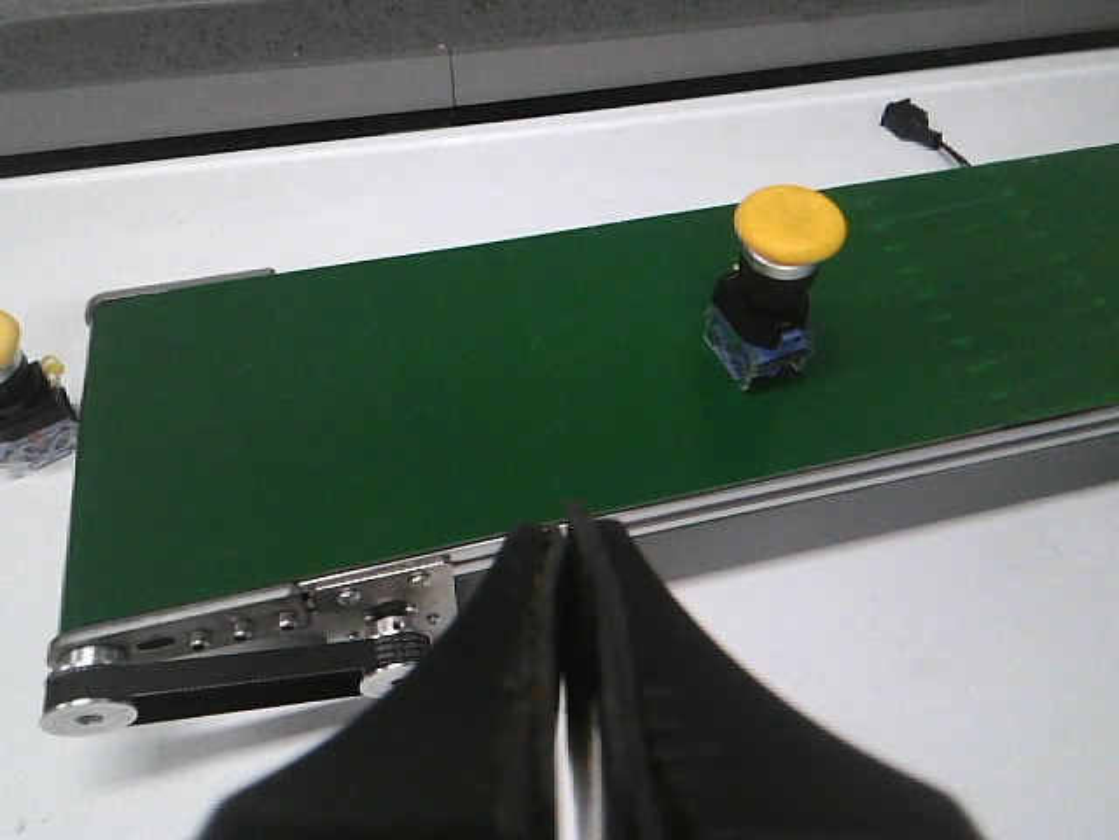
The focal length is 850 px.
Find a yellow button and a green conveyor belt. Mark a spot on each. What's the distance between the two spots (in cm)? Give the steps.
Yellow button: pixel (791, 226), depth ~ 29.2 cm
Green conveyor belt: pixel (301, 424), depth ~ 33.5 cm
Offset across the image ~ 19.2 cm
Depth offset = 33.5 - 29.2 = 4.3 cm
Total distance = sqrt(offset across the image**2 + depth offset**2) = sqrt(19.2**2 + 4.3**2) = 19.7 cm
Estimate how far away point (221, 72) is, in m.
0.51
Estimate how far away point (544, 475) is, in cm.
32.2
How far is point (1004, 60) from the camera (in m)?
0.63
